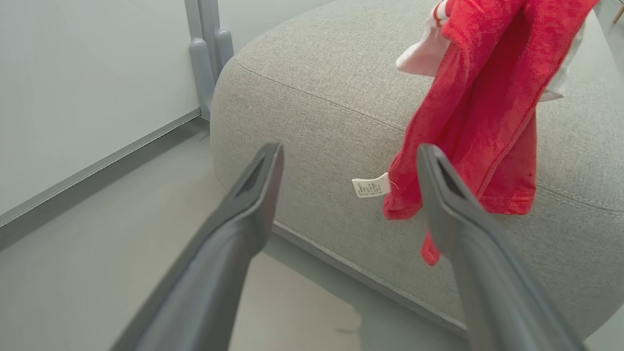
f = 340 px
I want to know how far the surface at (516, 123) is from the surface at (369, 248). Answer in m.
0.276 m.
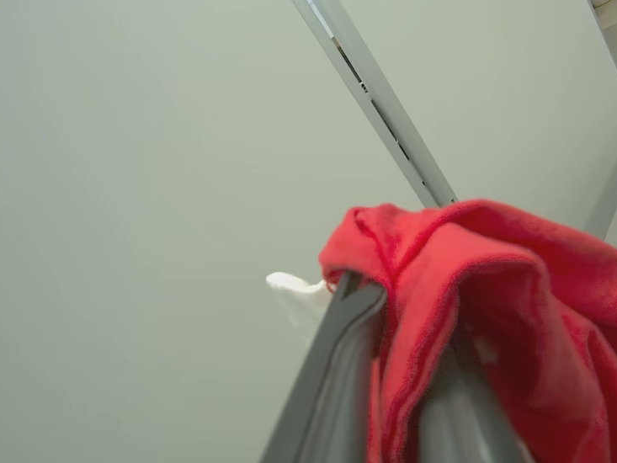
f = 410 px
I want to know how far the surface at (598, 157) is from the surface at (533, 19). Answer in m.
0.445 m.
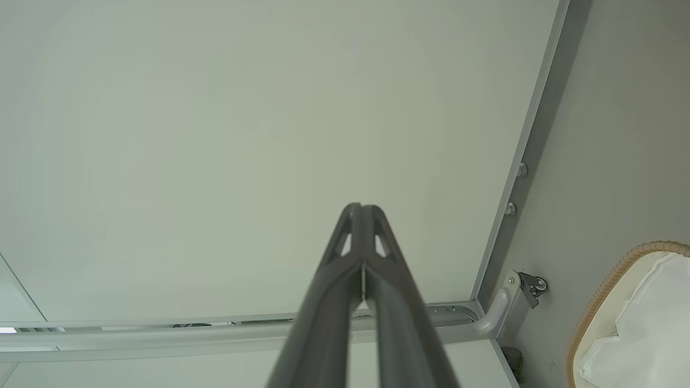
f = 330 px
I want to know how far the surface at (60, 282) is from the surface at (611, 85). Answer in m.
1.204 m.
